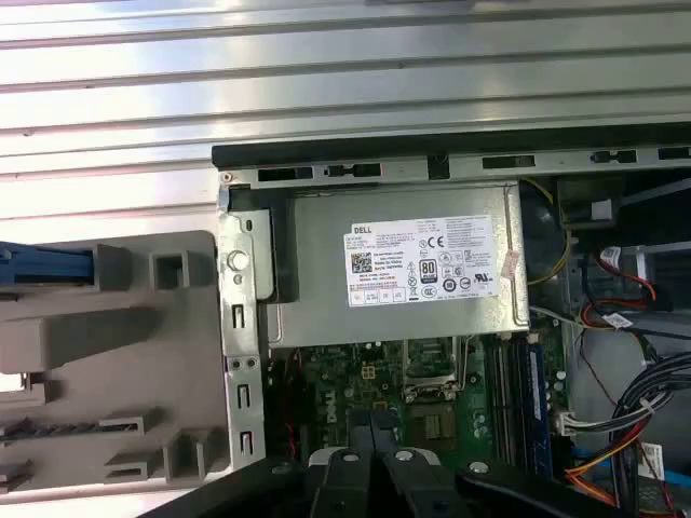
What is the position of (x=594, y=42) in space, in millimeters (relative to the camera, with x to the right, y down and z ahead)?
(229, -204, 387)

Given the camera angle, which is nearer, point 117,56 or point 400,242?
point 400,242

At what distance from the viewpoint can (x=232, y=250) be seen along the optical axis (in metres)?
0.206

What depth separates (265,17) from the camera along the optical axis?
1.264 feet

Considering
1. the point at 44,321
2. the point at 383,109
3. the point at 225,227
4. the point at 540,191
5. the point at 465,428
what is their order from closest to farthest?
the point at 225,227 → the point at 44,321 → the point at 540,191 → the point at 465,428 → the point at 383,109

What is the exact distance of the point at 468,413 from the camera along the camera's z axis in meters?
0.359

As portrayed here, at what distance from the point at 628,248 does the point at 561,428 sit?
150 mm

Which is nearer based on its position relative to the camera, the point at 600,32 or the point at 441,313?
the point at 441,313

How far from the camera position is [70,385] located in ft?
1.189

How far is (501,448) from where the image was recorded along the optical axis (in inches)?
14.00

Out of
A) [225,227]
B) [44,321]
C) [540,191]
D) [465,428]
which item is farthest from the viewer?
[465,428]

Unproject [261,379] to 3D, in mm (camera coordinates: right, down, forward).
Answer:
(-39, 55, 206)

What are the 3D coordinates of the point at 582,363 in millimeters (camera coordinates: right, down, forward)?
(210, 86, 373)

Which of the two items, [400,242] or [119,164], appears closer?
[400,242]

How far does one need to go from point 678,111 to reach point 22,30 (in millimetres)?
597

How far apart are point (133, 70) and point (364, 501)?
0.416m

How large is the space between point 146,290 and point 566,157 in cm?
33.1

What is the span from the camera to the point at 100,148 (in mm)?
378

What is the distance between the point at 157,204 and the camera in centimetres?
37.7

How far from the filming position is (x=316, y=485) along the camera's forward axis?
10.7 cm

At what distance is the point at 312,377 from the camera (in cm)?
35.7

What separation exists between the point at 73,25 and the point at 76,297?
0.245 m

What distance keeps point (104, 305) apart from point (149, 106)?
181mm
